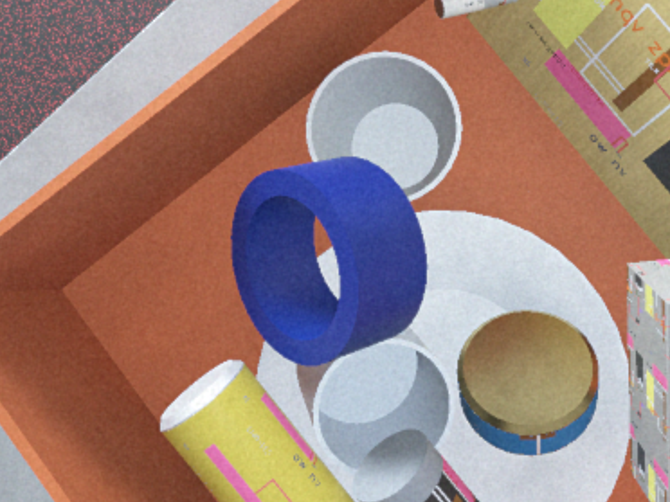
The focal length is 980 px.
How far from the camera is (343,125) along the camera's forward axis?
2.071ft

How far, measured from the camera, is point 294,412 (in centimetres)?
65.1

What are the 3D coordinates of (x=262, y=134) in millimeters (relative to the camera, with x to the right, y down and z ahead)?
(-50, -80, 670)

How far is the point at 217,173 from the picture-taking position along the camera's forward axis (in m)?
0.674

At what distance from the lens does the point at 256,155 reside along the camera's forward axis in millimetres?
670

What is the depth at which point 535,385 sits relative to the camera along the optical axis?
1.900 feet

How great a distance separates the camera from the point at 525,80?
0.613 meters

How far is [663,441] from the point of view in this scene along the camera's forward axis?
504mm

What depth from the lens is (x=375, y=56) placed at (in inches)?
22.48

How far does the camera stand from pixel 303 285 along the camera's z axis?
1.832 ft
